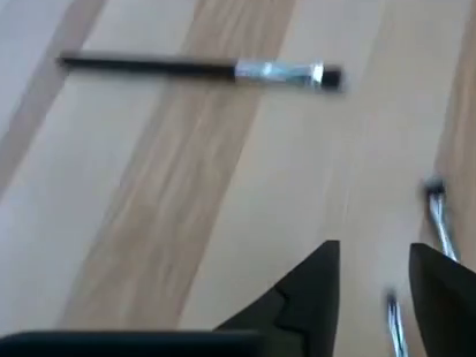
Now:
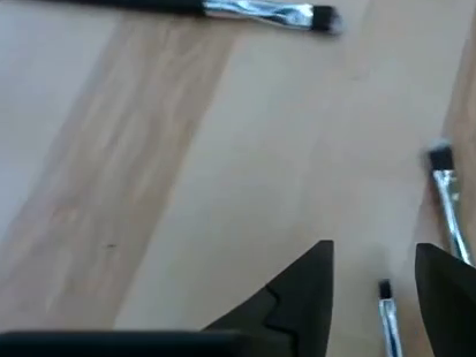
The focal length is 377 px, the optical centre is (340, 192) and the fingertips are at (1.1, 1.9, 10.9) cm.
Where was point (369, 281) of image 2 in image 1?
[379, 294]
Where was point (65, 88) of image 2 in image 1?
[122, 145]
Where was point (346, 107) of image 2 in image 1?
[353, 152]
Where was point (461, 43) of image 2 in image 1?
[447, 93]
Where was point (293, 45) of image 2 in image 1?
[308, 102]
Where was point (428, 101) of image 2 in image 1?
[421, 144]
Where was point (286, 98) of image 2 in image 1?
[304, 146]
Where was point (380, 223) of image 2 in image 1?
[386, 245]
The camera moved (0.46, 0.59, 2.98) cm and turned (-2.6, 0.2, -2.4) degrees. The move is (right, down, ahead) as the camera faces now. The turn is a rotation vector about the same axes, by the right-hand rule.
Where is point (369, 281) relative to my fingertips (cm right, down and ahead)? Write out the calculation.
Same point in image 1: (379, 294)
Lens distortion: small
Corrected for the turn = (379, 294) rotated by (2.6, -0.2, 2.4) degrees = (373, 277)
Disparity in x = 373 - 369 = 4 px, too small to triangulate
Depth ≈ 13.2 cm
Right of the camera = (x - centre x) * depth / focal length = (369 - 340) * 13.2 / 377 = 1.0 cm
Down from the camera = (y - centre y) * depth / focal length = (281 - 192) * 13.2 / 377 = 3.1 cm
Offset = (right, down, depth) - fingertips = (1.0, 3.1, 13.2) - (1.1, 1.9, 10.9) = (-0.1, 1.2, 2.3) cm
Is that point where the fingertips would close? no
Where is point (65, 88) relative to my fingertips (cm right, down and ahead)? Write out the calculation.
Same point in image 1: (122, 145)
Lens distortion: small
Corrected for the turn = (122, 145) rotated by (2.6, -0.2, 2.4) degrees = (121, 118)
Disparity in x = 121 - 65 = 56 px
Pixels from centre = 121 - 340 = -219 px
Depth = (focal length * move right - pixels from centre * move ahead) / disparity = (377 * 0.46 - (-219) * 2.98) / 56 = (173.42 - (-652.62)) / 56 = 826.04 / 56 = 14.8 cm
Right of the camera ≈ -10.9 cm
Down from the camera ≈ -4.2 cm
Offset = (right, down, depth) - fingertips = (-10.9, -4.2, 14.8) - (1.1, 1.9, 10.9) = (-12.0, -6.1, 3.9) cm
Is that point where the fingertips would close? no
